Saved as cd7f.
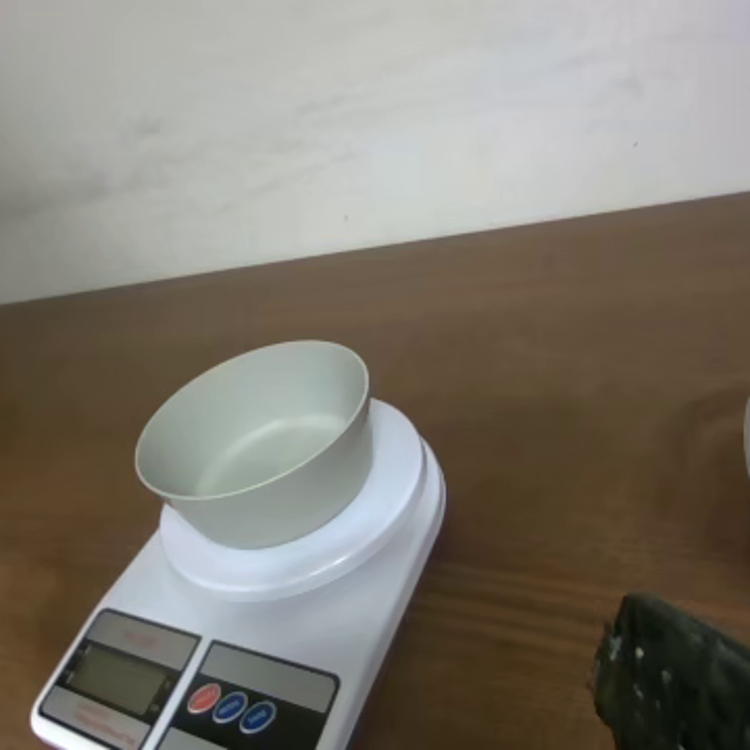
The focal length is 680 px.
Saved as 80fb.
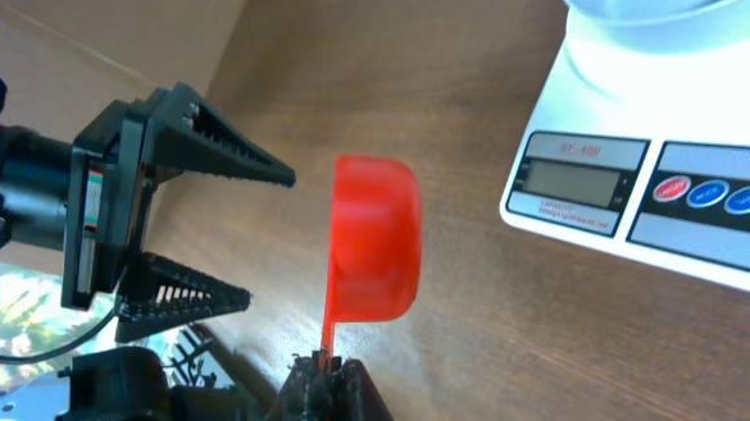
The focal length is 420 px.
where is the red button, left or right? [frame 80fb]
Right
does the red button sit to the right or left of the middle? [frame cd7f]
Left
